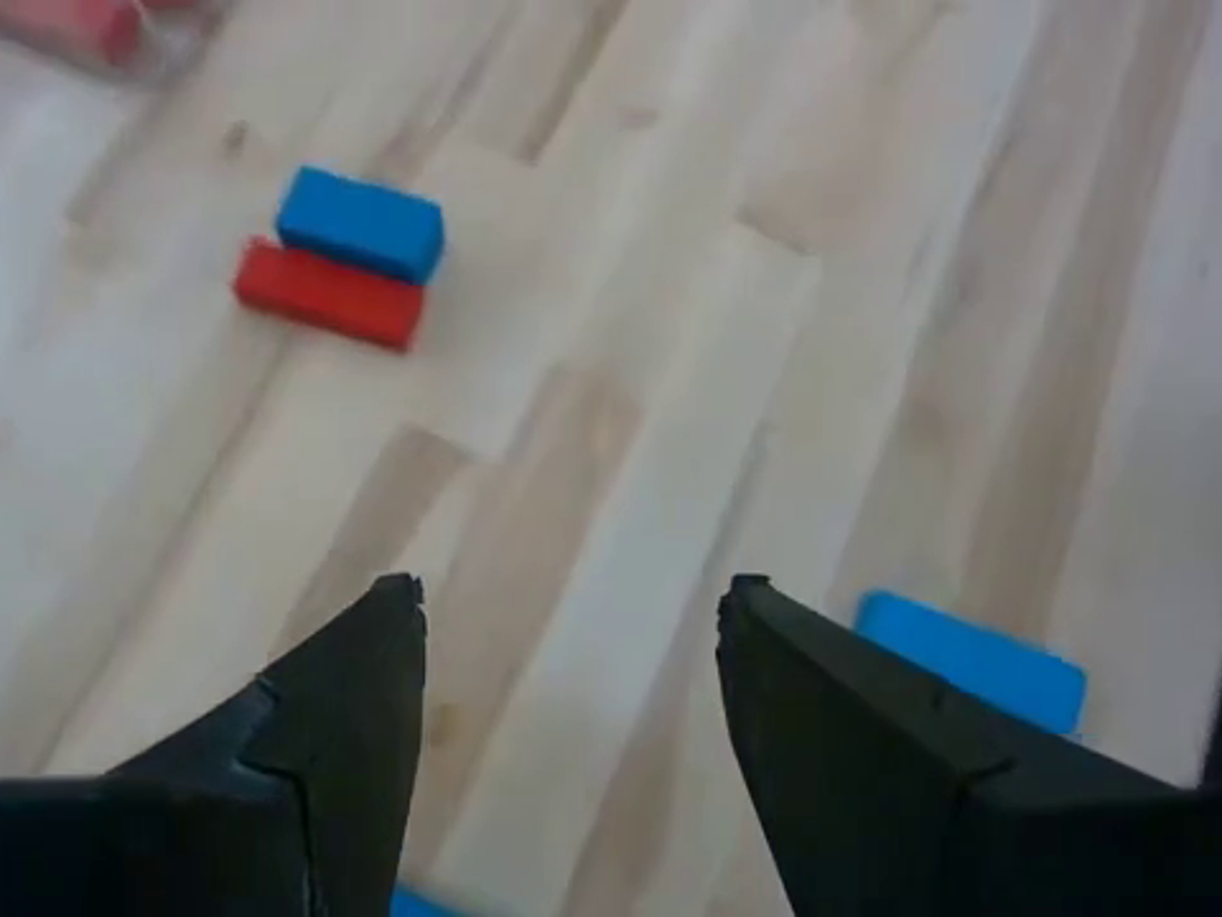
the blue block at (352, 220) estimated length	2.5 inches
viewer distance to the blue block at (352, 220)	12.6 inches
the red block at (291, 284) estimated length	3.0 inches
